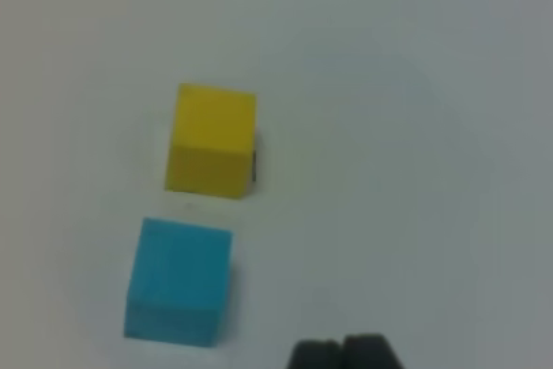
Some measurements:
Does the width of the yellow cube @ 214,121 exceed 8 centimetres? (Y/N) N
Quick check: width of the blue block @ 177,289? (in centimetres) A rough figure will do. To grasp the blue block @ 177,289, the gripper must open about 4 centimetres.
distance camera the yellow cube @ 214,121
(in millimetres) The z-distance from the camera to the yellow cube @ 214,121 is 404 millimetres.
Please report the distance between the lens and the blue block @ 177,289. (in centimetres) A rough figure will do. The blue block @ 177,289 is at a depth of 35 centimetres.
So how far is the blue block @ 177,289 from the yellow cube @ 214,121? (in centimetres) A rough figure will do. Between the blue block @ 177,289 and the yellow cube @ 214,121, the distance is 9 centimetres.
